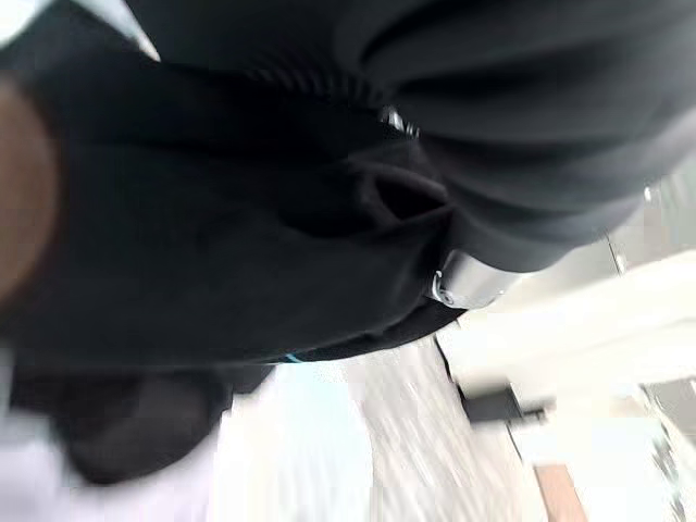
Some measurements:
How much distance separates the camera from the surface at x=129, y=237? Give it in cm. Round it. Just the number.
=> 9
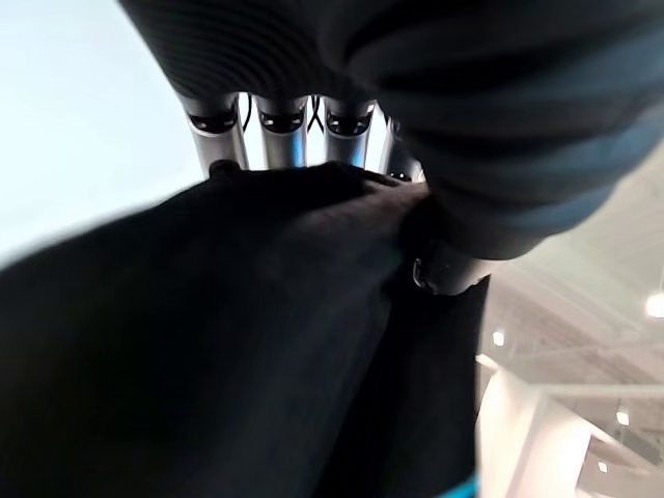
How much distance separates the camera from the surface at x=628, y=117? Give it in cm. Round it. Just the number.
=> 5
